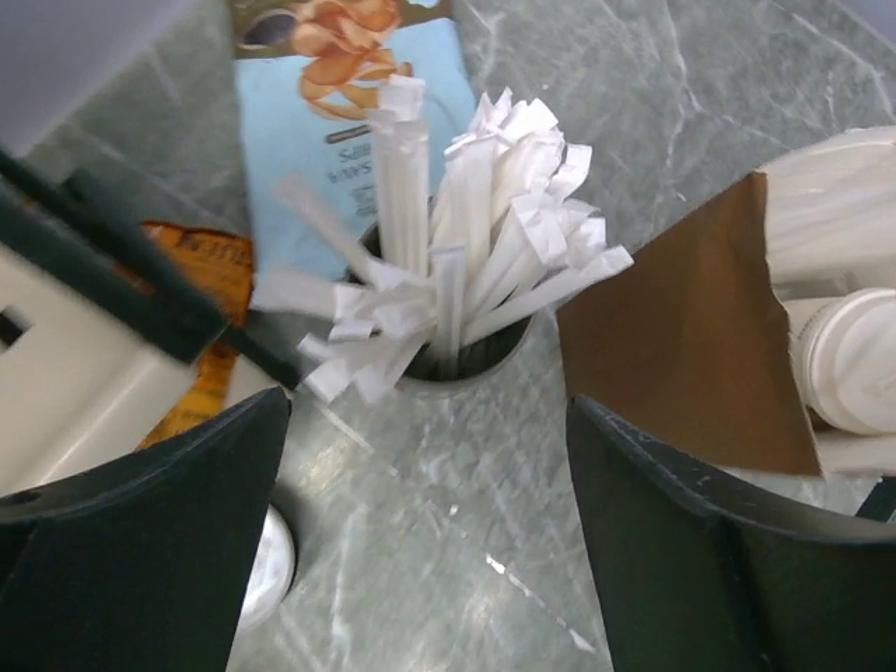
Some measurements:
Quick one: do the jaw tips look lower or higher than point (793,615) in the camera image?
In the camera image, the jaw tips appear higher than point (793,615).
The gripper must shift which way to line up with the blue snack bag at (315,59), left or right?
Easy: left.
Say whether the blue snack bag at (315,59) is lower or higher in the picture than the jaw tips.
In the picture, the blue snack bag at (315,59) appears higher than the jaw tips.
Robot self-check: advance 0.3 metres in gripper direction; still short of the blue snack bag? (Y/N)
Y
